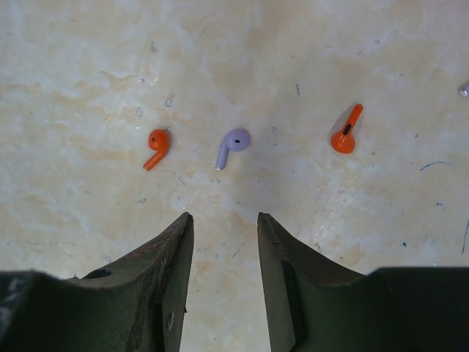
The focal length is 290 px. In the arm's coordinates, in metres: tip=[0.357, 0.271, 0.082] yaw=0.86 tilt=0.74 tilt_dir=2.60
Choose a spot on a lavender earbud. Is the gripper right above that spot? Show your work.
Lavender earbud: at (237, 139)
Spot straight below the gripper: (241, 193)
Error right in the picture ~ -0.002 m
Error up in the picture ~ 0.039 m
Picture right, in the arm's axes = (cos(yaw), sin(yaw)) = (cos(0.86), sin(0.86)) = (0.652, 0.758)
Picture up, in the arm's axes = (-sin(yaw), cos(yaw)) = (-0.758, 0.652)
Move = error right * picture right + error up * picture up = -0.002 * (0.652, 0.758) + 0.039 * (-0.758, 0.652) = (-0.031, 0.024) m
Goal = tip + move = (0.357, 0.271) + (-0.031, 0.024) = (0.326, 0.295) m
Length of the move = sqrt((-0.031)**2 + 0.024**2) = 0.039 m
Lined up (within 0.02 m)? 0.039 >= 0.02, so no
